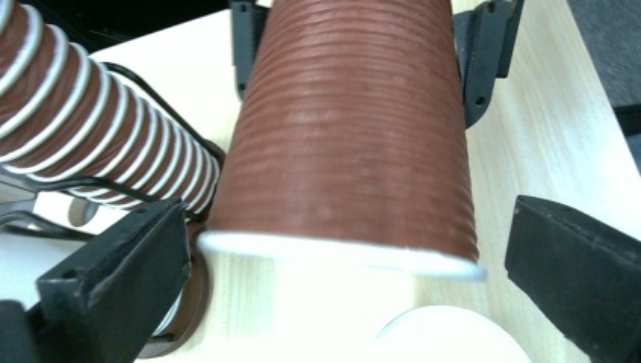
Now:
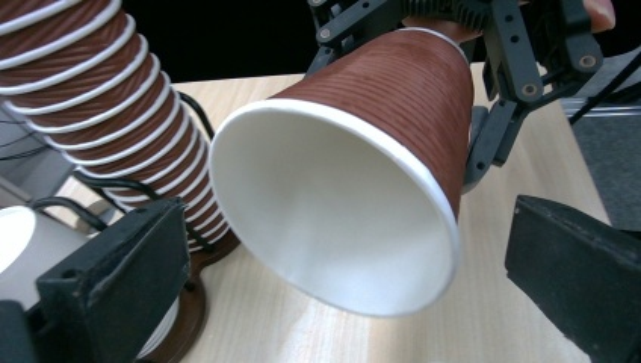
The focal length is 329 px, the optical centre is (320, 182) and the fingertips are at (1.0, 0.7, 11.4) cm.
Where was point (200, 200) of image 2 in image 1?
[169, 176]
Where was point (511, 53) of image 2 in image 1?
out of view
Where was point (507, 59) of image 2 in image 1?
out of view
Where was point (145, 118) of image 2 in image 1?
[72, 108]
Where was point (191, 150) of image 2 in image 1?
[141, 126]
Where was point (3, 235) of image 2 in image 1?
out of view
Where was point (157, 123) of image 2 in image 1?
[89, 108]
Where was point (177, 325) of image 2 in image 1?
[184, 300]
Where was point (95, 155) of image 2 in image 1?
[35, 159]
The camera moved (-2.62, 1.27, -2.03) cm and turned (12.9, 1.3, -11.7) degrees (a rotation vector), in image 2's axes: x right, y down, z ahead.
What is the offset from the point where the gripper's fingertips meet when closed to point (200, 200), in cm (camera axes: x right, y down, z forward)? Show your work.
Same point in image 1: (169, 176)
Lens distortion: small
Without the rotation = (169, 176) rotated by (-12.9, -1.3, 11.7) degrees = (155, 218)
Disparity in x = 155 - 200 = -45 px
Pixels from centre = 155 - 320 = -165 px
Depth = (focal length * move right - pixels from centre * move ahead) / disparity = (329 * (-2.62) - (-165) * (-2.03)) / (-45) = (-861.98 - 334.95) / (-45) = -1196.93 / (-45) = 26.6 cm
Right of the camera = (x - centre x) * depth / focal length = (200 - 320) * 26.6 / 329 = -9.7 cm
Down from the camera = (y - centre y) * depth / focal length = (200 - 182) * 26.6 / 329 = 1.5 cm
Offset = (right, down, depth) - fingertips = (-9.7, 1.5, 26.6) - (1.0, 0.7, 11.4) = (-10.7, 0.8, 15.2) cm
Is that point where the fingertips would close? no
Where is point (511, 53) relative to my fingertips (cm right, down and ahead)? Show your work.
Same point in image 1: out of view, so can't triangulate
Estimated depth: about 13.0 cm
Right of the camera = (x - centre x) * depth / focal length = (511 - 320) * 13.0 / 329 = 7.5 cm
Down from the camera = (y - centre y) * depth / focal length = (53 - 182) * 13.0 / 329 = -5.1 cm
Offset = (right, down, depth) - fingertips = (7.5, -5.1, 13.0) - (1.0, 0.7, 11.4) = (6.5, -5.8, 1.6) cm
Is that point where the fingertips would close? no
